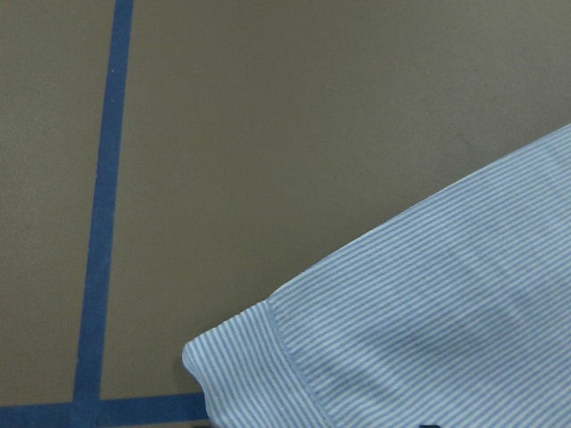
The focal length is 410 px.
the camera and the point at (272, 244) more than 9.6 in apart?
nope
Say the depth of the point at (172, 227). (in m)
0.189 m
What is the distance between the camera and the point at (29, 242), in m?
0.180 m
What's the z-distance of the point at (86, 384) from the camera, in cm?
16.2 cm
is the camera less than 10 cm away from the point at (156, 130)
nope
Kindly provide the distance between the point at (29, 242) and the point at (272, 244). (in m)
0.106 m
